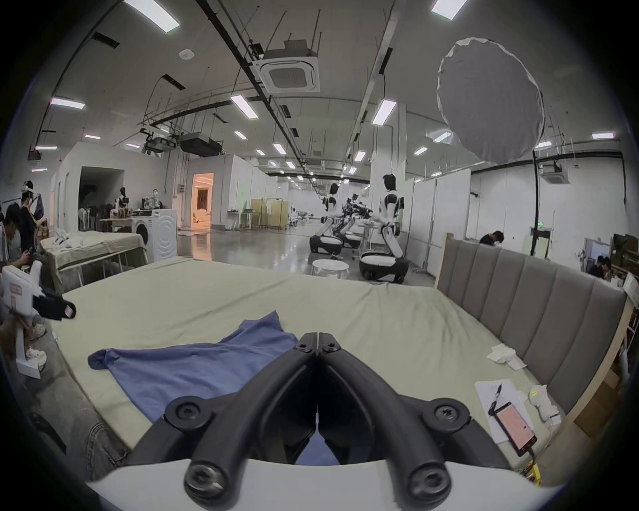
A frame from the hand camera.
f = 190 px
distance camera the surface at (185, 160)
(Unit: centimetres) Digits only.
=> 584.2
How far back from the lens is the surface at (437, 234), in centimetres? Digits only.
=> 279.4
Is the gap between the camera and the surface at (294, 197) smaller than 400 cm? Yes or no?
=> No.
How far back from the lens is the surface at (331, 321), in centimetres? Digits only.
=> 66.2
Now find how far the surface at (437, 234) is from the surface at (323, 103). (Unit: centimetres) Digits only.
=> 586.5
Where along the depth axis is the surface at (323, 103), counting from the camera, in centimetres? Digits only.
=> 524.6
